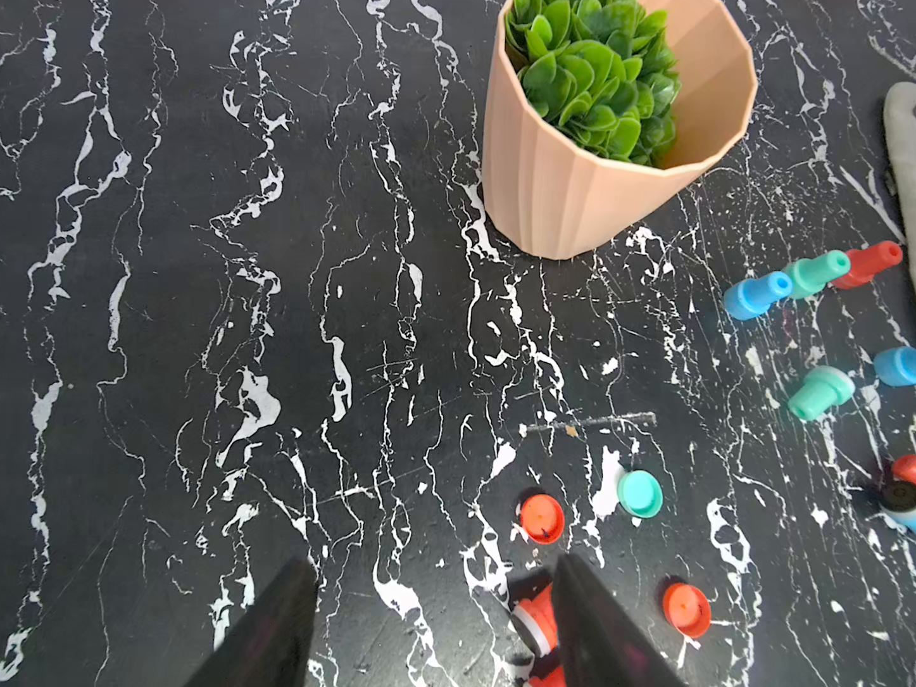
If arms enter from the left and right edges of the photo and the nearer arm always does the grasp, should the left arm take the teal cap seen at (639, 494)? -> No.
Which side of the gripper, left or right, faces toward the teal cap seen at (639, 494) in the camera image? -> Right.
